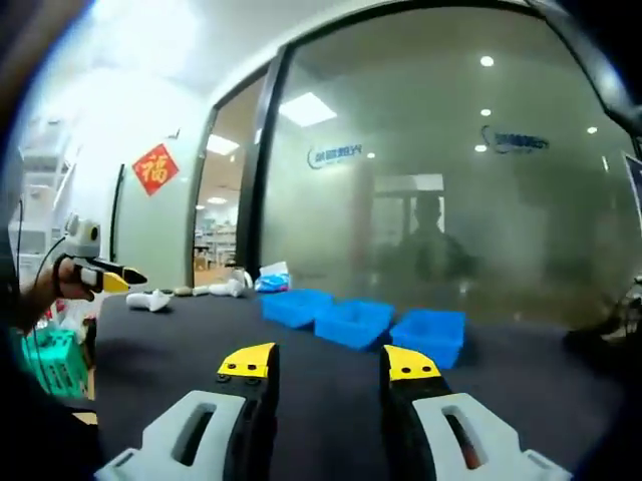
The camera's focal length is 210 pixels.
I'm trying to figure out if pixel (299, 104) or pixel (336, 236) is closer to the camera. Which?
pixel (336, 236)

how far away is pixel (173, 230) from the camera in this shot
Use feet. Round it.
around 4 ft

Find the distance between pixel (158, 275) and the camera. Use feet. Round it.
around 4 ft

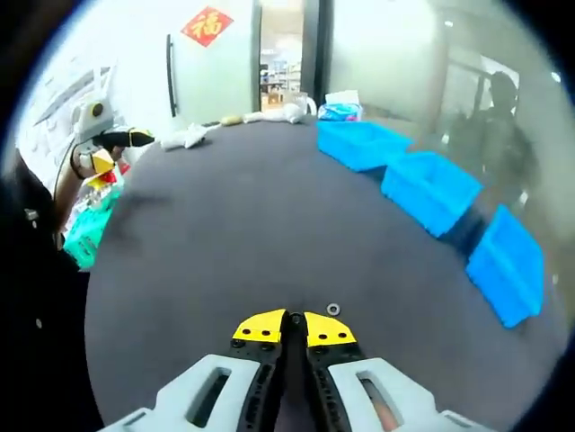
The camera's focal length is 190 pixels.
I'm trying to figure out if pixel (210, 301) or pixel (170, 130) is closer to the camera. Which?
pixel (210, 301)

how far away is pixel (173, 98) from the camera in this shot
Use feet. Round it.
around 4 ft

Find the distance between pixel (343, 135) and the camera. Use feet. Round it.
around 1 ft

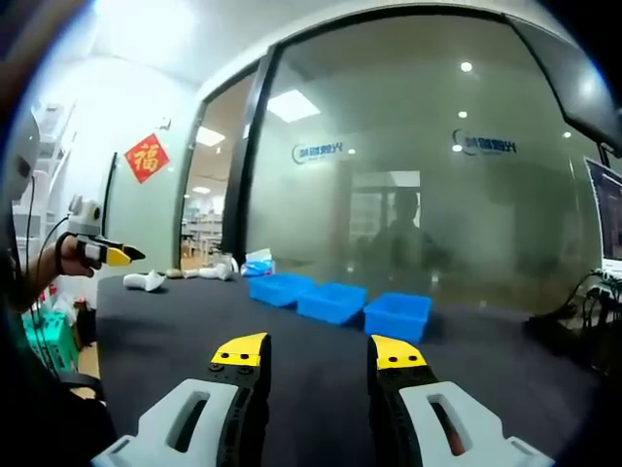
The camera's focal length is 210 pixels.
I'm trying to figure out if pixel (343, 354) or pixel (318, 192) is closer to the camera. Which?
pixel (343, 354)

how far away is pixel (427, 233) from the camera in this shot
Use feet. Round it.
around 2 ft

Find the distance between pixel (195, 146) and the camera. Use feet. Round it.
around 5 ft

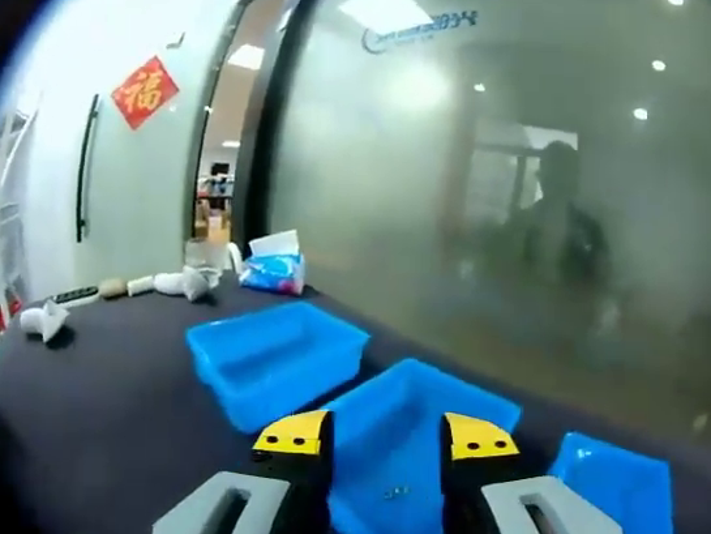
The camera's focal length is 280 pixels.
I'm trying to figure out if pixel (458, 257) or pixel (394, 244) is closer to the camera. Which?
pixel (458, 257)

how far away is pixel (474, 332) from the camera in this shot
Use feet. Round it.
around 1 ft

Find the distance between pixel (253, 107) and the camera. Use feet. Round it.
around 2 ft

